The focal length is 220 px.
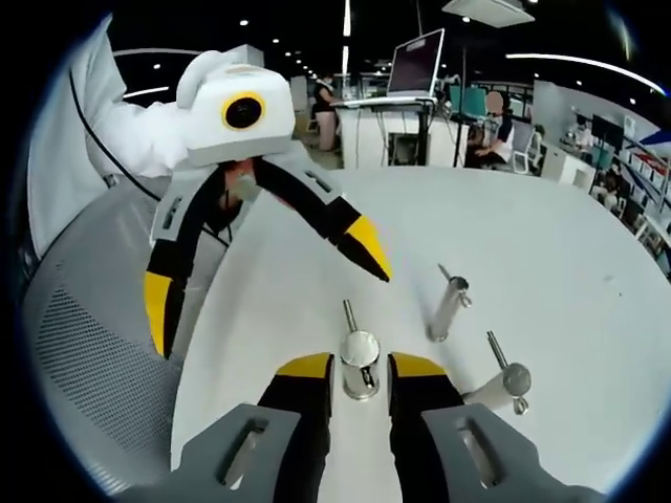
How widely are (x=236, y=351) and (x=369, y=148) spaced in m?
2.007

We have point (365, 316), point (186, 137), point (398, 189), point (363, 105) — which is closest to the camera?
point (186, 137)

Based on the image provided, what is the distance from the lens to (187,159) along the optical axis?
11.6 cm

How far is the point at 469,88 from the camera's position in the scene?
117.1cm

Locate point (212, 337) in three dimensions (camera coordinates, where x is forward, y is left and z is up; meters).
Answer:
(0.169, 0.128, -0.077)

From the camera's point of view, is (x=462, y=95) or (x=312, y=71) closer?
(x=462, y=95)

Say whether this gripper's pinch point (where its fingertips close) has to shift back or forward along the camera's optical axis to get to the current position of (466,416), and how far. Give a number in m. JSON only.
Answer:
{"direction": "back", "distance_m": 0.080}

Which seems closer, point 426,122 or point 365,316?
point 365,316

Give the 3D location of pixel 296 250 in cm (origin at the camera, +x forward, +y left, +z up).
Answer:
(26.3, 6.4, 0.6)

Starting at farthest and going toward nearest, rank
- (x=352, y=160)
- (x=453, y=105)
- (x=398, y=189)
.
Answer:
(x=352, y=160) → (x=453, y=105) → (x=398, y=189)

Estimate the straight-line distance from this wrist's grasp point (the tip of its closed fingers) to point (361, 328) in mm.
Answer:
53

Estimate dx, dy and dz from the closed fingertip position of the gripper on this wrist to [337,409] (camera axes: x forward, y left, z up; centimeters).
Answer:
(0.0, 1.3, -4.3)

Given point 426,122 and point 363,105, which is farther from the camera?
point 426,122

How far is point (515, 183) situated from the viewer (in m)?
0.442

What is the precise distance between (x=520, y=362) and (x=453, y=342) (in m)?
0.069

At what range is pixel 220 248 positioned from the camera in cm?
27.1

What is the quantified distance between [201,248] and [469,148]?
2325mm

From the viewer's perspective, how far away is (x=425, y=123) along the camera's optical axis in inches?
26.53

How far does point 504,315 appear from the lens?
0.558 ft

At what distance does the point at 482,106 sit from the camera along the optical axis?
119.4cm

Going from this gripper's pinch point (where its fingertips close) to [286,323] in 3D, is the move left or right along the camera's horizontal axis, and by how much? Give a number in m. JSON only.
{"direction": "left", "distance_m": 0.059}

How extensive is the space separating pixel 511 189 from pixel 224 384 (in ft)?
2.023

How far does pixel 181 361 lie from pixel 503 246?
16.23 inches

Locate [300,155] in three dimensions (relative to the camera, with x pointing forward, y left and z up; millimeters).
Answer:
(160, 39, 79)

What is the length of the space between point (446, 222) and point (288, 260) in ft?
0.722

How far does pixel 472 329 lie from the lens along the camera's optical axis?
165 mm

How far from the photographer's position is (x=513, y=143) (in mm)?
1671
